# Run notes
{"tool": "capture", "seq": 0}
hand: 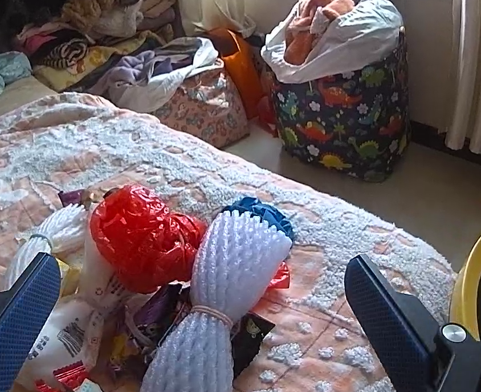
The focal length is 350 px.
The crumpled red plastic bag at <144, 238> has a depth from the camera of 21.3 cm.
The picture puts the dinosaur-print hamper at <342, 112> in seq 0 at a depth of 103.7 cm.
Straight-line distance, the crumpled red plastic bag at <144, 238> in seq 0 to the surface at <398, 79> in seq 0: 105.3 cm.
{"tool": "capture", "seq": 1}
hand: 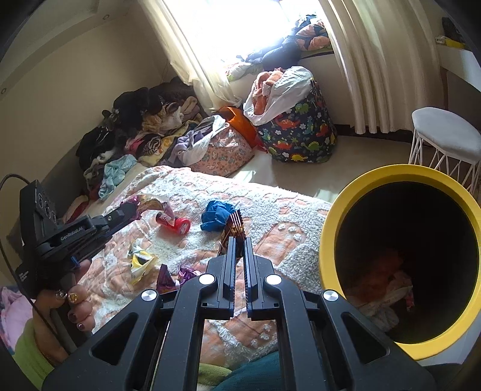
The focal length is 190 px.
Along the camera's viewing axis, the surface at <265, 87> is 89.3 cm out.
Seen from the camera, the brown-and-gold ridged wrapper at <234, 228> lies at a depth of 13.1 cm.
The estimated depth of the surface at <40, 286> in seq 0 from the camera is 9.5 cm.
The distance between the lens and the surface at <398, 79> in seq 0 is 100.6 cm.
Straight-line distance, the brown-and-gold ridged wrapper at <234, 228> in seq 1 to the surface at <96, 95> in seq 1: 255.3 cm.
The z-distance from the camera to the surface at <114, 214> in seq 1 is 17.0 cm.
